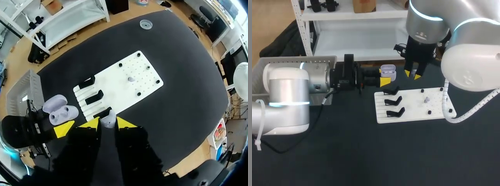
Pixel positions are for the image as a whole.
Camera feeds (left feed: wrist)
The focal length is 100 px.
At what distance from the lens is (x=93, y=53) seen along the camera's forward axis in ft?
1.20

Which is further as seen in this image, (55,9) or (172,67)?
(55,9)

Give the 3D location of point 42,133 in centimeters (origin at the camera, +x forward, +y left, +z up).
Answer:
(13.2, 15.6, -8.7)

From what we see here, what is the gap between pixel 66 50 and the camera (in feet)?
3.92

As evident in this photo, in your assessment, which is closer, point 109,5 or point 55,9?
point 55,9

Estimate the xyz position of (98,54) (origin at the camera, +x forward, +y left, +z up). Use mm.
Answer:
(362, 98, 153)

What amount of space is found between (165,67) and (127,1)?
157.8cm

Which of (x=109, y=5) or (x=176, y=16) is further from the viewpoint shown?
(x=109, y=5)

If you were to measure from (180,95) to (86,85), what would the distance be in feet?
1.12

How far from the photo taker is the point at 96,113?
0.32 m

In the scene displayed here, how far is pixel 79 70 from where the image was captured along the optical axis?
0.35 metres

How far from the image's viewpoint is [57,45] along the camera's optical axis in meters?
1.18

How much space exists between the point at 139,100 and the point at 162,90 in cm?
9.3

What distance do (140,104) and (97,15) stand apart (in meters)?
1.51

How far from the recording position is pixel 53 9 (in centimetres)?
57.9

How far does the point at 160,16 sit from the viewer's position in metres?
0.39

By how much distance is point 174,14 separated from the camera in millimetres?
395
